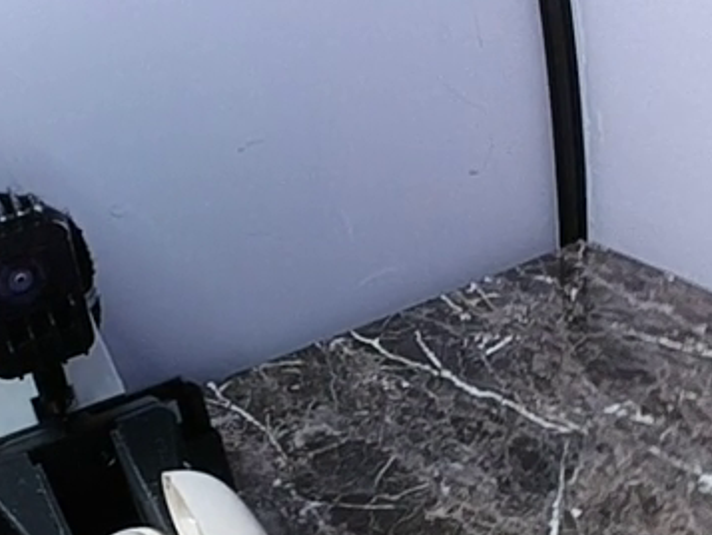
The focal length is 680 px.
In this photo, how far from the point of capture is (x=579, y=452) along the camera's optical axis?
50.4cm

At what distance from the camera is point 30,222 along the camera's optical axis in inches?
6.90

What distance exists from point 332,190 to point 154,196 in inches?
7.76

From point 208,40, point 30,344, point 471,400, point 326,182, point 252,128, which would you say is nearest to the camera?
point 30,344

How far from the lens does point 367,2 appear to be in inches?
27.89

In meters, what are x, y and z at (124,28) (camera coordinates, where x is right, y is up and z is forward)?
(-0.213, 0.229, 0.596)

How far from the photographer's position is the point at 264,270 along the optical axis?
736 mm

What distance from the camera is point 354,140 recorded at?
2.444ft

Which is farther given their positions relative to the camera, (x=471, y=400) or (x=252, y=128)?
(x=252, y=128)

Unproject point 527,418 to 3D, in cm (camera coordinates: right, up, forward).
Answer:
(14.6, -12.3, 55.4)

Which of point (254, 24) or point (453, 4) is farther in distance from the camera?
point (453, 4)

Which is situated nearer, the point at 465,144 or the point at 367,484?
the point at 367,484

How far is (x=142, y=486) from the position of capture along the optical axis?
180mm

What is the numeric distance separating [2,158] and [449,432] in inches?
18.56

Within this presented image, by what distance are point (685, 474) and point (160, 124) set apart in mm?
555

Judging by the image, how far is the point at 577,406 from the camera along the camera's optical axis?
0.555 metres

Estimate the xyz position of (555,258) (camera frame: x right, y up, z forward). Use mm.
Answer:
(249, 13, 832)

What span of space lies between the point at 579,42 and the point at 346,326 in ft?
1.517

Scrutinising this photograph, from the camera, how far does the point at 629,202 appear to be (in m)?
0.825

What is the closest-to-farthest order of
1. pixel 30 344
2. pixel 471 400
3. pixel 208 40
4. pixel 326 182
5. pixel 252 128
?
1. pixel 30 344
2. pixel 471 400
3. pixel 208 40
4. pixel 252 128
5. pixel 326 182

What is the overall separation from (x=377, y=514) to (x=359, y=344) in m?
0.252

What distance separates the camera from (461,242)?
2.810 ft

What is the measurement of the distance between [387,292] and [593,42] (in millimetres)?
405
